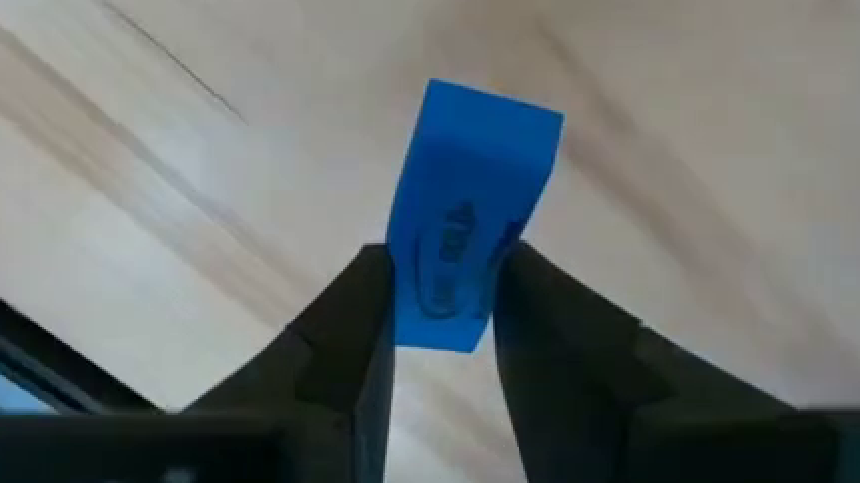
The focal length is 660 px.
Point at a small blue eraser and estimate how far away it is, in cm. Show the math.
Position in the image: (486, 137)
Edge pixels: (394, 204), (518, 239)
Size in the image = √((518 − 394)² + (239 − 204)²) = 129 px
Real size ≈ 1.9 cm
Depth = focal length × real size / size in the image = 660 × 1.9 / 129 = 9.7 cm
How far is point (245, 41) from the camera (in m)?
0.149
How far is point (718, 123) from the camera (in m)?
0.139
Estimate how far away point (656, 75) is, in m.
0.136
